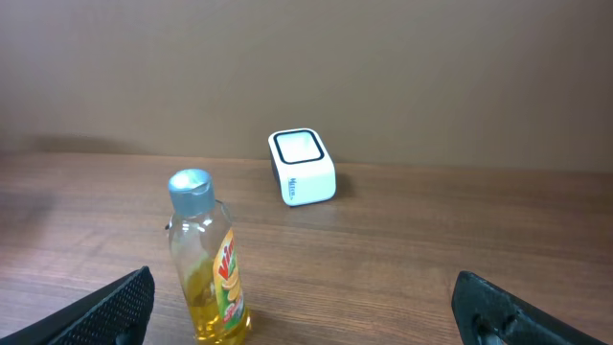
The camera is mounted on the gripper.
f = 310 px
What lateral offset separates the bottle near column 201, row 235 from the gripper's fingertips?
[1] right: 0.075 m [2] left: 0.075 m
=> 2
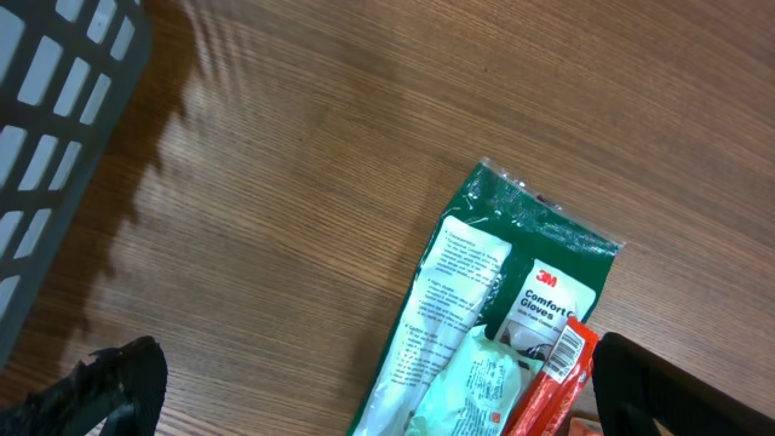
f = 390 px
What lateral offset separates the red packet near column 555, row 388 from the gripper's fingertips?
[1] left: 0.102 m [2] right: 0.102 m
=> 2
